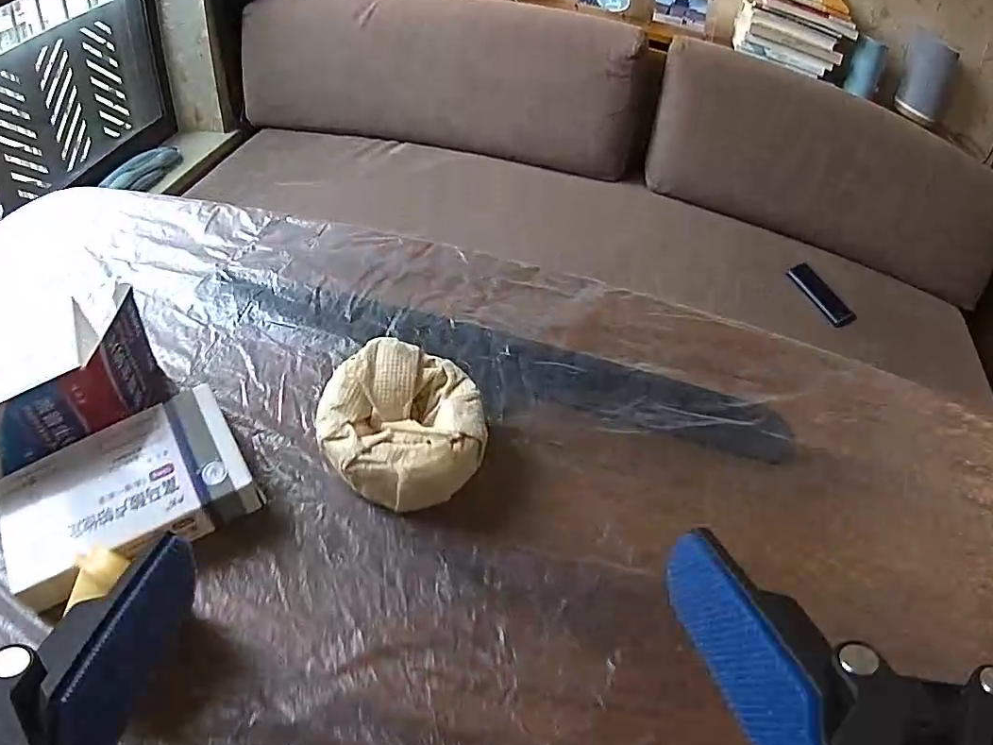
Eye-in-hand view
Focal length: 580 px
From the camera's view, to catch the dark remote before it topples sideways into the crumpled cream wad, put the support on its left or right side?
Left.
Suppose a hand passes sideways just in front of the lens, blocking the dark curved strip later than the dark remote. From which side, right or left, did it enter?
Right.
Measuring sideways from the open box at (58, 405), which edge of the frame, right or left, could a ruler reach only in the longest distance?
Right.
